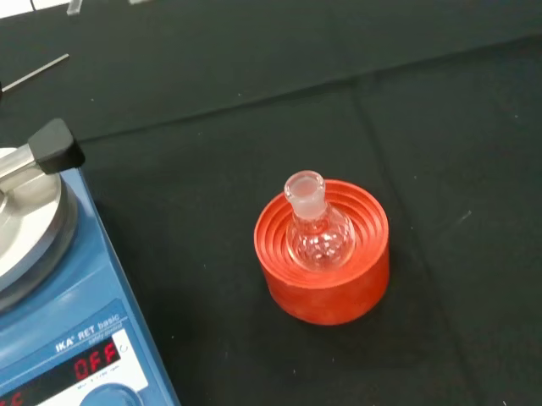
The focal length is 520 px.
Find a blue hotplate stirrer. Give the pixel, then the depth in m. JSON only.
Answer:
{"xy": [60, 347], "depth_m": 0.332}

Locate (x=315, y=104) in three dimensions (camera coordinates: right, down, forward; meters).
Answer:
(0.043, -0.102, 0.526)

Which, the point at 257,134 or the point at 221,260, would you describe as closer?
the point at 221,260

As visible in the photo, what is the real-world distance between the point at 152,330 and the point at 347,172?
0.210 meters

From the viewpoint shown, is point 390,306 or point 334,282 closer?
point 334,282

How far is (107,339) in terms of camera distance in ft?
1.087

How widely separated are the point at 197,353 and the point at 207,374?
0.70 inches

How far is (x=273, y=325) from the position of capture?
37.3 centimetres

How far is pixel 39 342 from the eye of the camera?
1.100ft

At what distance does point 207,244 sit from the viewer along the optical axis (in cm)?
43.3

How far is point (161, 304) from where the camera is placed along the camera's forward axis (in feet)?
1.317

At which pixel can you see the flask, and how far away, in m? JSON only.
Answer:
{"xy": [316, 233], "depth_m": 0.348}

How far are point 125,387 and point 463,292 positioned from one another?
0.233m

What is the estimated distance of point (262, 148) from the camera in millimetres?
497

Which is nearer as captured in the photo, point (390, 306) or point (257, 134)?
point (390, 306)

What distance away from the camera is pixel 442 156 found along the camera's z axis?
0.451 m

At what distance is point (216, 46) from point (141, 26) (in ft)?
0.427

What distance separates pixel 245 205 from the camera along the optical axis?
17.85 inches

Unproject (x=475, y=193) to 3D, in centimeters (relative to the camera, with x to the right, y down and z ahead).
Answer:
(16.3, -0.9, 41.9)
